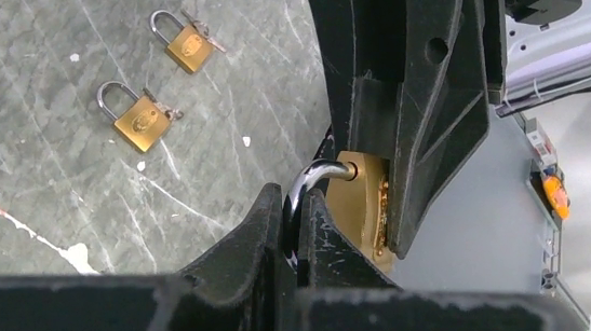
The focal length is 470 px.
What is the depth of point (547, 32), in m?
0.469
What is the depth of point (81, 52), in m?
0.353
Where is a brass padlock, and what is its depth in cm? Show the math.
Location: (145, 121)
Edge pixels: (108, 82), (161, 134)
Size in pixels = √((161 − 108)² + (134 − 82)²) = 74 px
Actual size ≈ 5.7 cm
Distance = focal length × actual size / size in pixels = 470 × 5.7 / 74 = 36.2 cm
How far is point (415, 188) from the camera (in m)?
0.182
